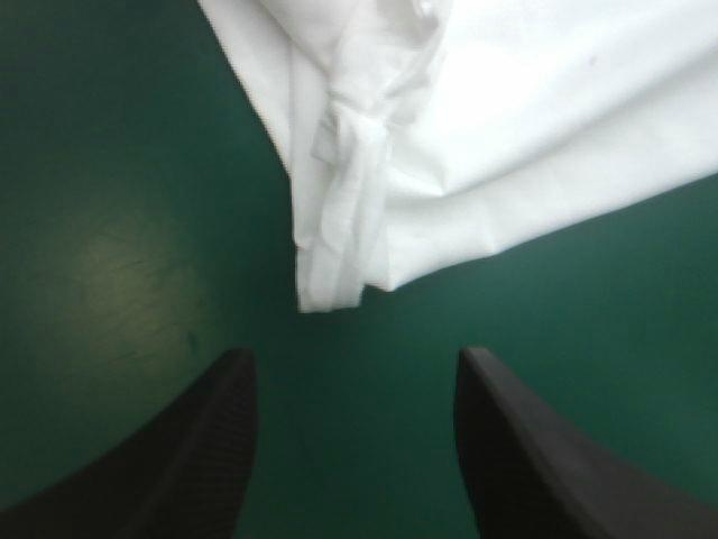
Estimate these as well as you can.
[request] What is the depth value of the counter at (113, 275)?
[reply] 21.4 centimeters
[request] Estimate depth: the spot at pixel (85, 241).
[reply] 21.1 centimeters
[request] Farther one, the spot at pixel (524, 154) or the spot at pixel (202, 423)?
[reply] the spot at pixel (524, 154)
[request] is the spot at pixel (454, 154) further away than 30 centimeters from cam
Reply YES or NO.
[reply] NO
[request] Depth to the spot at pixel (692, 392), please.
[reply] 23.1 centimeters
